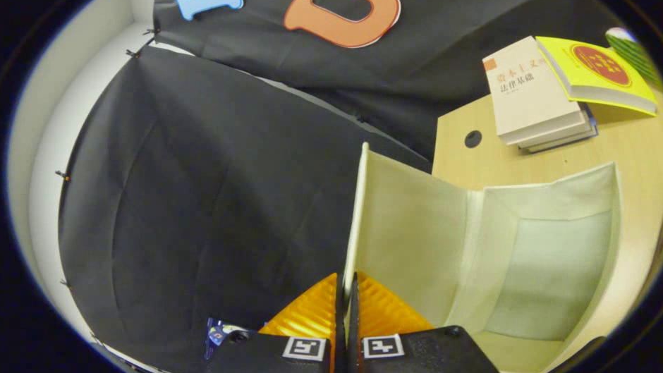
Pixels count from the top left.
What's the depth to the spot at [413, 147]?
0.968 meters

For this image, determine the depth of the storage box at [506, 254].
0.280 meters

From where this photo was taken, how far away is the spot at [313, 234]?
0.860 meters

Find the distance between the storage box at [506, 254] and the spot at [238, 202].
0.811 meters

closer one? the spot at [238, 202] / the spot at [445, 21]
the spot at [445, 21]

